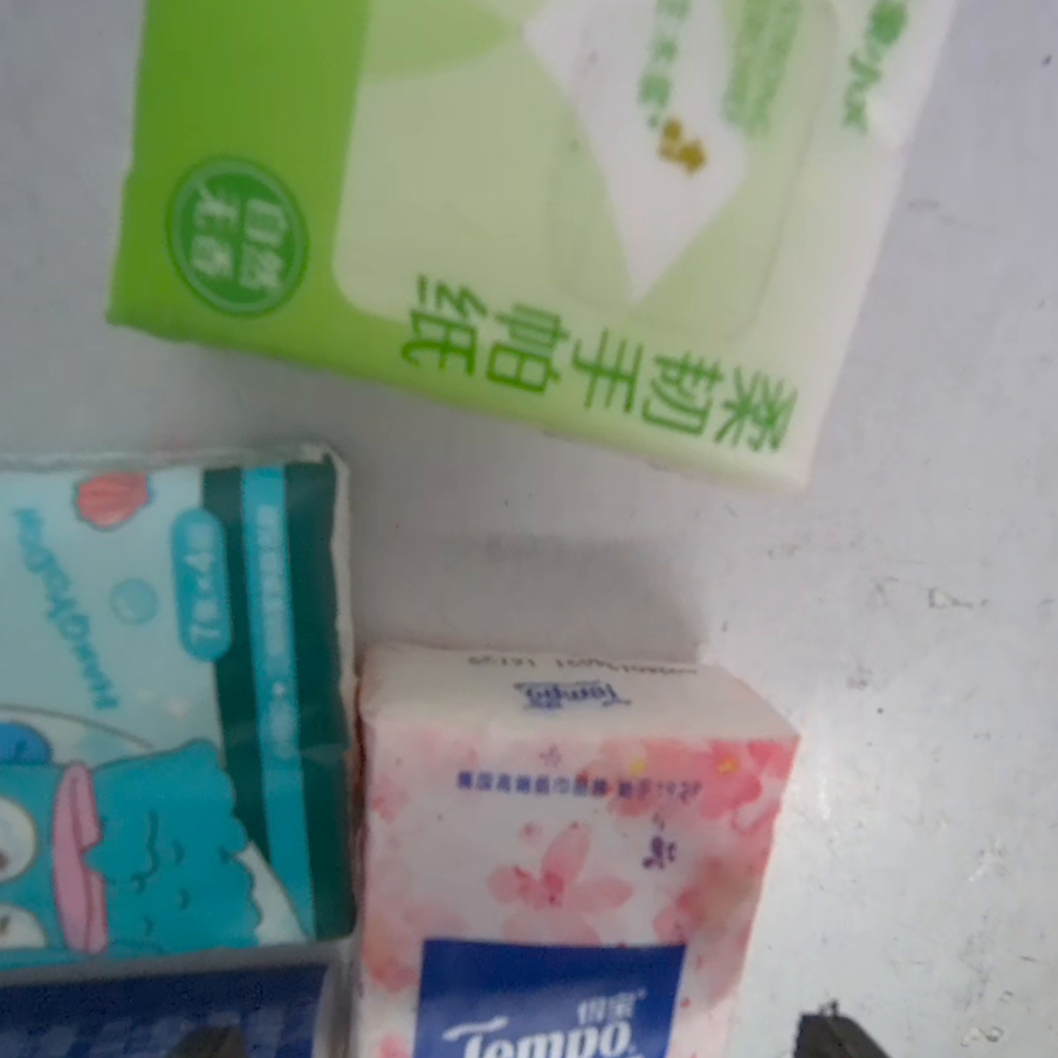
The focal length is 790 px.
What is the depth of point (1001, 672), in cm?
12.4
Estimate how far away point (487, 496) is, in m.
0.103
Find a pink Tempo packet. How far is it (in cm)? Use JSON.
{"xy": [564, 945], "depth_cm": 9.4}
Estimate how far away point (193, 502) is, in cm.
7.5
